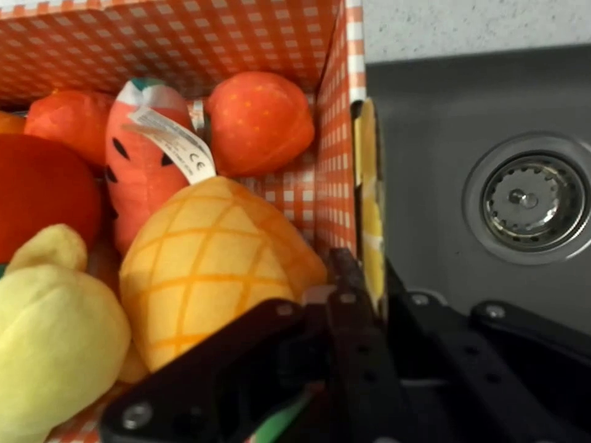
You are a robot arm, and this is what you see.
how far apart point (387, 204) and point (535, 37)
Options: 3 centimeters | 4 centimeters | 7 centimeters | 11 centimeters
11 centimeters
how far apart point (513, 264) and point (410, 218)
Options: 11 centimeters | 4 centimeters | 6 centimeters
6 centimeters
how far apart point (388, 77) and point (53, 334)
Options: 20 centimeters | 12 centimeters | 7 centimeters
20 centimeters
Give me the depth of point (503, 418).
Options: 4 centimeters | 8 centimeters
8 centimeters
